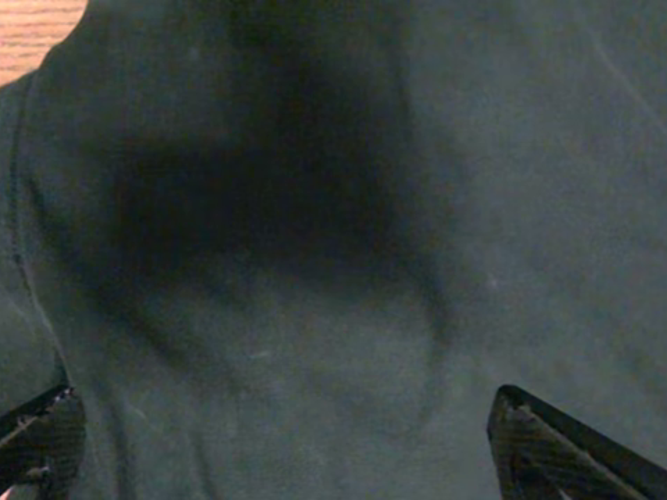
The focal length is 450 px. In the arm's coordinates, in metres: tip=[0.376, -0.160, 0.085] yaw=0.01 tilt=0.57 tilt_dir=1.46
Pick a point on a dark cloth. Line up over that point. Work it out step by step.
Dark cloth: pixel (309, 215)
Going straight down, the gripper lands at: (259, 357)
Error right in the picture ≈ 0.020 m
Error up in the picture ≈ 0.060 m
Picture right, in the arm's axes = (cos(yaw), sin(yaw)) = (cos(0.01), sin(0.01)) = (1.000, 0.010)
Picture up, in the arm's axes = (-sin(yaw), cos(yaw)) = (-0.010, 1.000)
Move = error right × picture right + error up × picture up = 0.020 × (1.000, 0.010) + 0.060 × (-0.010, 1.000) = (0.019, 0.060) m
Goal = tip + move = (0.376, -0.160) + (0.019, 0.060) = (0.395, -0.100) m
Distance to move = √(0.019² + 0.060²) = 0.063 m
Lined up already (within 0.02 m)? 0.063 ≥ 0.02, so no
